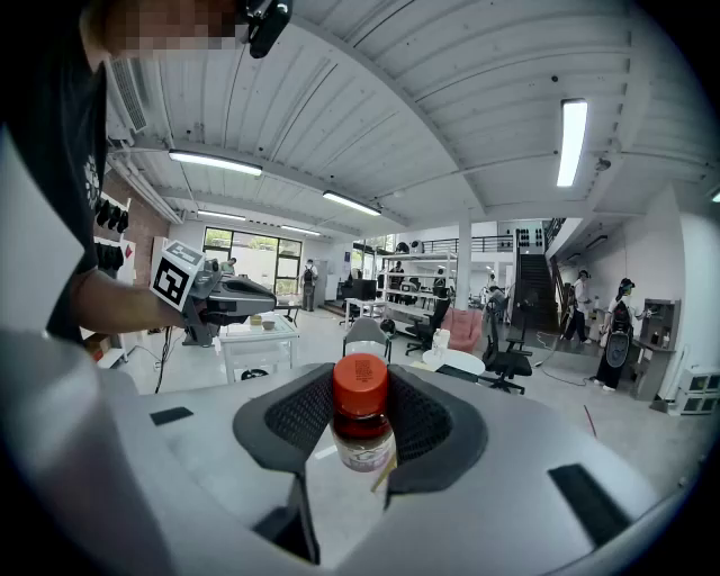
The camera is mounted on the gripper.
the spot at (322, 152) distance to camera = 76 in.
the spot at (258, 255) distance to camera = 211 in.
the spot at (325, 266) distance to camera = 241 in.
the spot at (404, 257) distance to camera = 150 in.
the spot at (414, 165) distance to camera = 81 in.
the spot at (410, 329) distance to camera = 111 in.
